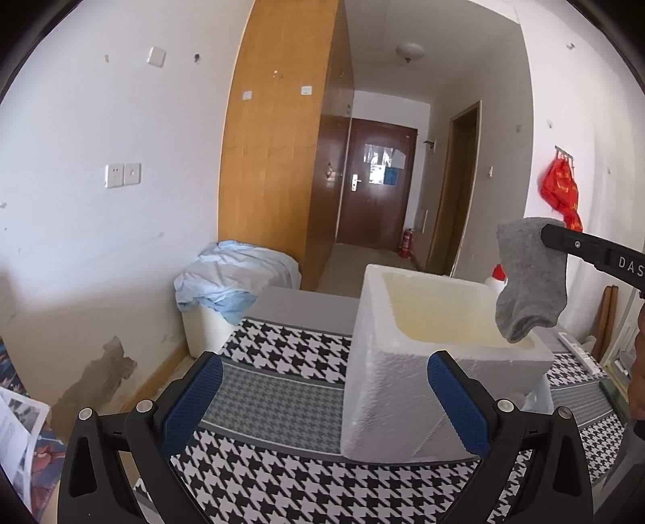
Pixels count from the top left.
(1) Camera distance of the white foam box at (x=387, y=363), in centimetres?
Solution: About 15.2 centimetres.
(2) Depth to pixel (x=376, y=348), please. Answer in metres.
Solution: About 0.154 metres.
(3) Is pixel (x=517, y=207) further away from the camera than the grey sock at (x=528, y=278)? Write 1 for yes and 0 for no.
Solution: 1
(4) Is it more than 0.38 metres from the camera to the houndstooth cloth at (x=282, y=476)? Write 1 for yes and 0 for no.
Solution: 0
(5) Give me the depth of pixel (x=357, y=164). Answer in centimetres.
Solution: About 347.0 centimetres.
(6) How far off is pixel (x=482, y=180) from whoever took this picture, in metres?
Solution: About 1.590 metres.
